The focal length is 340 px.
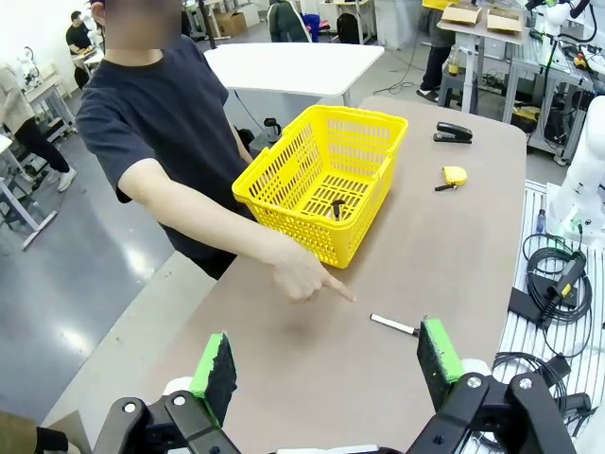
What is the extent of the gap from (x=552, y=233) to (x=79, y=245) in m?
2.90

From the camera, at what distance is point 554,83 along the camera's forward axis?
1642 mm

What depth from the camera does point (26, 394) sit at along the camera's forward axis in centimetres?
149.7

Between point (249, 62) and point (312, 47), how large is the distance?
34.7cm

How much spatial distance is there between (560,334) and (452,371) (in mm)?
833

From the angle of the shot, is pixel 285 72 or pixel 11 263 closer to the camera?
pixel 285 72

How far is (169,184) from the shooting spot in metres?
0.54

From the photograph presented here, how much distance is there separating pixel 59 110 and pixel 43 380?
12.177 feet

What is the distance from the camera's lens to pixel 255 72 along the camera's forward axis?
5.031 ft

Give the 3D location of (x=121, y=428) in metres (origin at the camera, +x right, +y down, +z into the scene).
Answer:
(-0.052, 0.058, 0.079)

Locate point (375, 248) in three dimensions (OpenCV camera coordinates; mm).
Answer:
(166, 41, 742)

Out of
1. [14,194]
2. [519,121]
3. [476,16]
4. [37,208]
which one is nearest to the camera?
[476,16]

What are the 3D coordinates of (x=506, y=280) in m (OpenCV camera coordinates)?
(0.434, 0.107, 0.628)

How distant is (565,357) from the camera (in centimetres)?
59.9

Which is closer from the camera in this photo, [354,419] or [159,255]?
[354,419]

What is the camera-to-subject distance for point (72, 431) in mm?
1327

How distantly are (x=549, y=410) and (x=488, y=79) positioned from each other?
11.553ft

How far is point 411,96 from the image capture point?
9.462 ft

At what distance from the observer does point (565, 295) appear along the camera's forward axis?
2.183 ft

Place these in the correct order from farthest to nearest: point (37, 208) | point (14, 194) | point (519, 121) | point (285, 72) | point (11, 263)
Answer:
point (14, 194)
point (37, 208)
point (11, 263)
point (519, 121)
point (285, 72)

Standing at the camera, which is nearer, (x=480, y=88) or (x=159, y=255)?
(x=159, y=255)

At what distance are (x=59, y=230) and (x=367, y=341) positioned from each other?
115.98 inches

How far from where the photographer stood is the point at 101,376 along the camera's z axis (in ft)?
5.07
